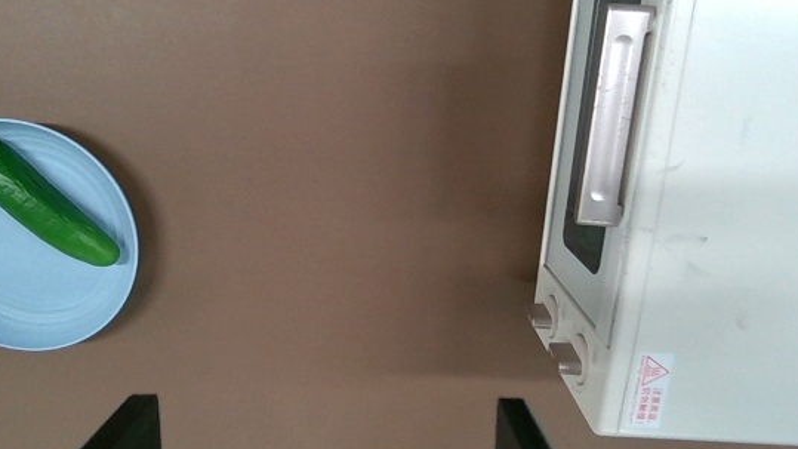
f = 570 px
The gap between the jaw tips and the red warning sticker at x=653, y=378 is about 11.4 in.
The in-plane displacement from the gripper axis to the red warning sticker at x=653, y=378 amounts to 7.4 in right and 3.4 in down.
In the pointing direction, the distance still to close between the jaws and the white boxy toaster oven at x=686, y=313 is 7.7 in.
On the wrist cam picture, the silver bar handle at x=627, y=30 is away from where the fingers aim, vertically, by 5.1 in up.
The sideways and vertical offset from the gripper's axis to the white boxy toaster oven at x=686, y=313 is 8.0 in right and 1.6 in down.
